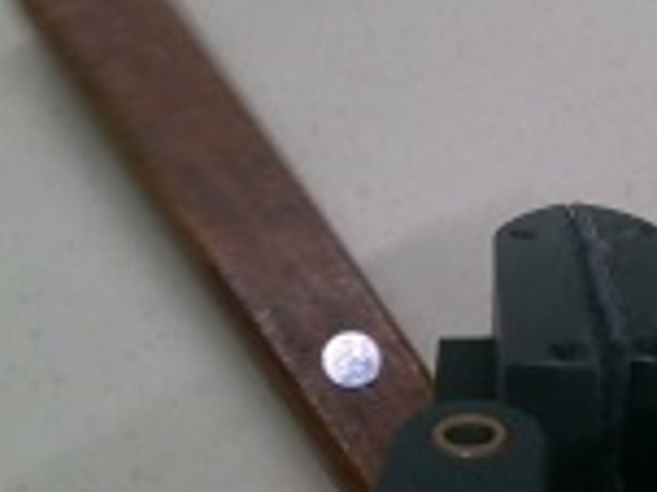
- Point [84, 293] is how far from the camera?
- 113 millimetres
- For my depth test, please say which of point [67, 185] and point [554, 328] is the farther object.
- point [67, 185]
- Range to point [32, 224]?
- 116 millimetres
- How much more distant from the viewpoint is point [232, 198] than point [415, 454]?
- 43 millimetres
- What distance is there between point [15, 468] and point [554, 328]?
- 60 millimetres
